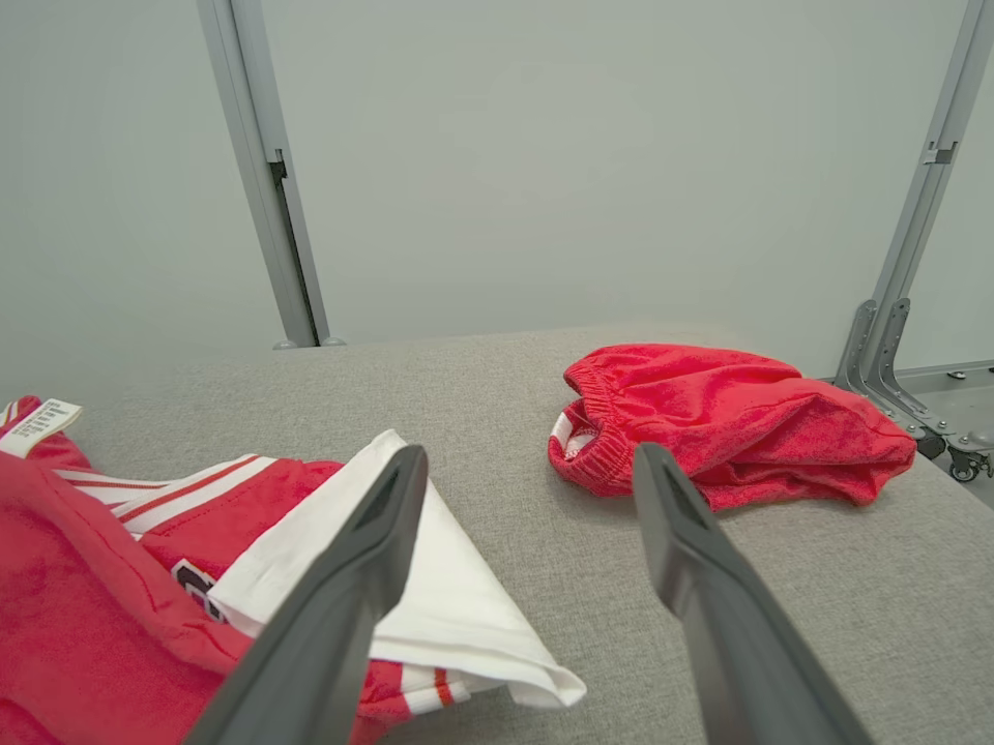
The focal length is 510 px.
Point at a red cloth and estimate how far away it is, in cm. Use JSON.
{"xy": [771, 438], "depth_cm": 25.8}
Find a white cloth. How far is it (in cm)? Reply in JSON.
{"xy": [454, 627], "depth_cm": 16.0}
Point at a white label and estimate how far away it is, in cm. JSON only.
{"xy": [53, 417], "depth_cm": 21.8}
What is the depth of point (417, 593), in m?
0.176
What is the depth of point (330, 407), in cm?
34.7
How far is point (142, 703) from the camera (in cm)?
15.8
